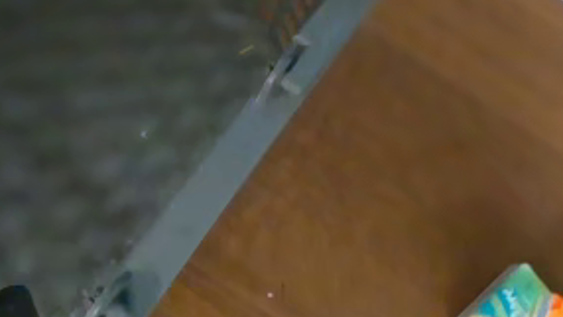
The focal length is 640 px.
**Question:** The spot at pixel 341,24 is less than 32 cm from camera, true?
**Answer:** Yep.

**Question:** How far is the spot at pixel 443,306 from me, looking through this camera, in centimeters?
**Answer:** Approximately 50.2 cm.

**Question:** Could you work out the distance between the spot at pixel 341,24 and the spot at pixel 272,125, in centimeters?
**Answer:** Around 4.7 cm, point to point.

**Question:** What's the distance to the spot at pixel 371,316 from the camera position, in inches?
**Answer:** Somewhere near 19.4 in.

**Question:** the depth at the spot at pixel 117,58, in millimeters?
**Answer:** The spot at pixel 117,58 sits about 494 mm away.

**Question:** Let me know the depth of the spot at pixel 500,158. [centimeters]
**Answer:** I'd estimate 54.3 cm.

